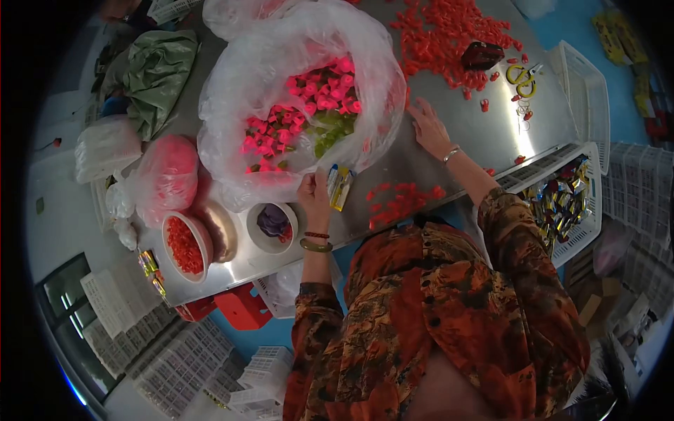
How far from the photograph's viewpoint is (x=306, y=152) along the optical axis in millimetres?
567

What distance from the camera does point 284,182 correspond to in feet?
1.78

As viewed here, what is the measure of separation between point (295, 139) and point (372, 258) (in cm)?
38.7

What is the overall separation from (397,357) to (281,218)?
1.753ft

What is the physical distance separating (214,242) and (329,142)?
0.61 m

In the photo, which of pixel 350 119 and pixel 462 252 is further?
pixel 350 119

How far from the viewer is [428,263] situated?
37.3 cm

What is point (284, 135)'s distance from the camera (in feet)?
1.76

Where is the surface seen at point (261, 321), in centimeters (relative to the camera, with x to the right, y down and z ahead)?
(-57.5, 63.5, 108.7)

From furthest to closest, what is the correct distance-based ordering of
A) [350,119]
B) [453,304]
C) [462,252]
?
[350,119], [462,252], [453,304]

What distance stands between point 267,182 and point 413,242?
0.39 meters

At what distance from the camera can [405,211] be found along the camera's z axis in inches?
22.63

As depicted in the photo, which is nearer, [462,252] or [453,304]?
[453,304]

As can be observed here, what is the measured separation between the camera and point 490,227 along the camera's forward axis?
34.5 centimetres

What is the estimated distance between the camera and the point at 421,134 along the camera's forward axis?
449mm

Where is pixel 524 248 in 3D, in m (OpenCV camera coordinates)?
(0.254, 0.051, 0.255)

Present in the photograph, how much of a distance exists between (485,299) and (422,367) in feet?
0.37

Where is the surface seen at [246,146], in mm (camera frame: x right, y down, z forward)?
(-337, -206, 573)

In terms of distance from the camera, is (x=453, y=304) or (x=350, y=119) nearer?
(x=453, y=304)

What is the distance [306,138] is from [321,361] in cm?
53.0

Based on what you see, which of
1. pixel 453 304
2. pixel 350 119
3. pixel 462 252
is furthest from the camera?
pixel 350 119

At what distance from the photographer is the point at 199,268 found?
683mm

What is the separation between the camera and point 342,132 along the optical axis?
53.4 centimetres
